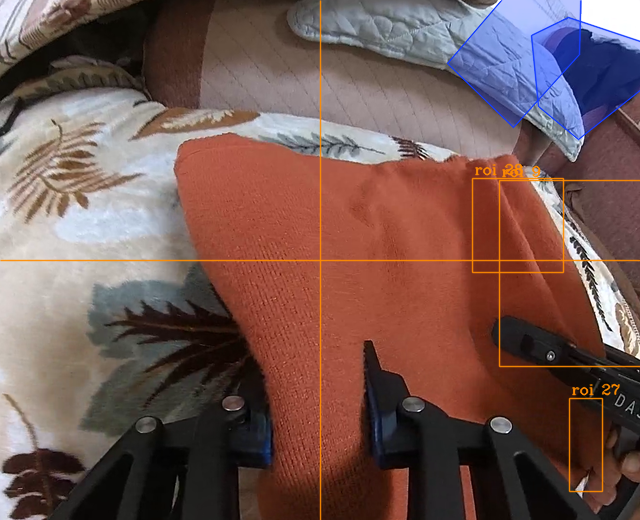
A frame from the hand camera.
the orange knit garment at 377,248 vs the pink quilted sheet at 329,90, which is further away pink quilted sheet
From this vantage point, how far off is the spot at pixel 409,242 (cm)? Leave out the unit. 15.5
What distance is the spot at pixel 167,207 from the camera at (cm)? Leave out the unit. 20.1
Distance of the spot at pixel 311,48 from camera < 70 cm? Yes.
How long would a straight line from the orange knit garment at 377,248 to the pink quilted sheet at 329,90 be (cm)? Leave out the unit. 33.7
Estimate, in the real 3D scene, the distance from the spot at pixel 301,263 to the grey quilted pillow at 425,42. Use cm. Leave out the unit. 37.0
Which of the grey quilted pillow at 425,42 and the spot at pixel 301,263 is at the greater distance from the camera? grey quilted pillow at 425,42
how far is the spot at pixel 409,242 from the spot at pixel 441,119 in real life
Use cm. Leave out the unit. 41.2
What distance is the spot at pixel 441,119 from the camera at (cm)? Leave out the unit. 44.6
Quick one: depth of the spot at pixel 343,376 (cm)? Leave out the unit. 9.2
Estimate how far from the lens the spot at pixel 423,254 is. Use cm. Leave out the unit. 15.5
